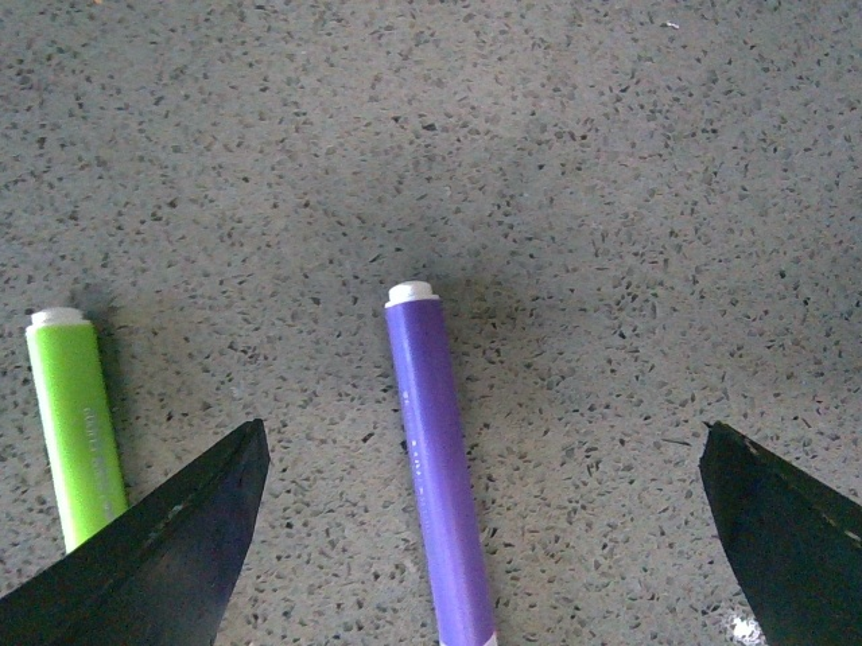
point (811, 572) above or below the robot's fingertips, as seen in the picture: Below
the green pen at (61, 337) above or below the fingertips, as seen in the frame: Above
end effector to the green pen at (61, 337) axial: 0.046 m
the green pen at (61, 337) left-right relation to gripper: Left
